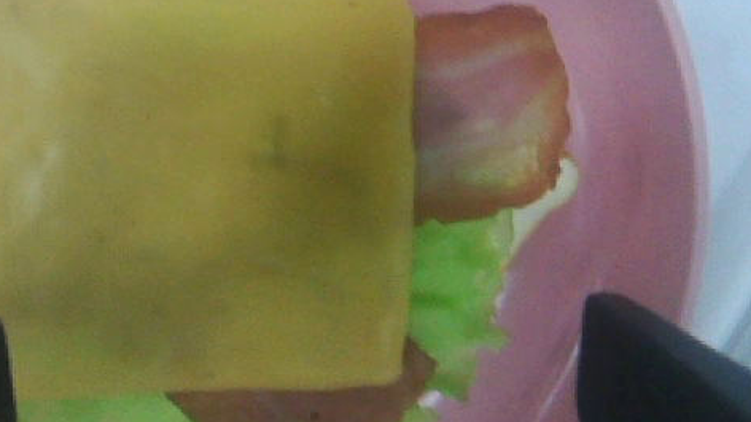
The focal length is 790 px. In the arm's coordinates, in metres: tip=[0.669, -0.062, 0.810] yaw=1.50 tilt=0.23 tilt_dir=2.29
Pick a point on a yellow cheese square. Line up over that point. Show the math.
Yellow cheese square: at (175, 175)
Where the gripper would land: (257, 289)
Offset right in the image ~ -0.015 m
Offset up in the image ~ 0.022 m
Image right, in the arm's axes = (cos(yaw), sin(yaw)) = (cos(1.50), sin(1.50)) = (0.071, 0.997)
Image up, in the arm's axes = (-sin(yaw), cos(yaw)) = (-0.997, 0.071)
Move = offset right * image right + offset up * image up = -0.015 * (0.071, 0.997) + 0.022 * (-0.997, 0.071) = (-0.023, -0.013) m
Goal = tip + move = (0.669, -0.062) + (-0.023, -0.013) = (0.646, -0.075) m
Distance to move = sqrt((-0.023)**2 + (-0.013)**2) = 0.026 m
Lined up already (within 0.02 m)? 0.026 >= 0.02, so no
